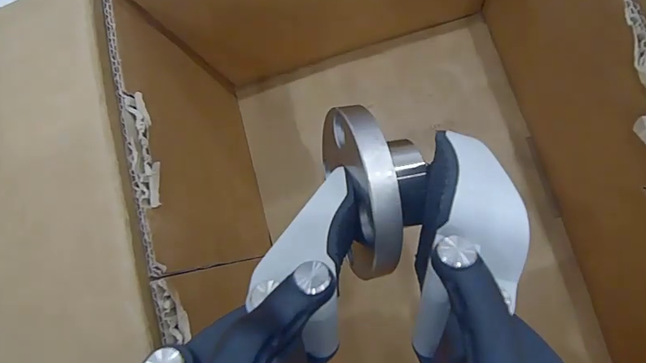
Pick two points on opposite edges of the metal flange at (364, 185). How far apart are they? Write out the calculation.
Actual span ≈ 5.3 cm
Edges: (344, 107), (388, 273)
Span in pixels = √((388 - 344)² + (273 - 107)²) = 172 px
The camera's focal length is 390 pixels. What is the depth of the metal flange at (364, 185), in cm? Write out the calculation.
Depth = focal length × actual span / span in pixels = 390 × 5.3 / 172 = 12.0 cm
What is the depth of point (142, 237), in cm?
16.5
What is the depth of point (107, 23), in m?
0.183
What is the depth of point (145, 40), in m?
0.205
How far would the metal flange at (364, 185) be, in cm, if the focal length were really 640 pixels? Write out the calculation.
Depth = focal length × actual span / span in pixels = 640 × 5.3 / 172 = 19.7 cm
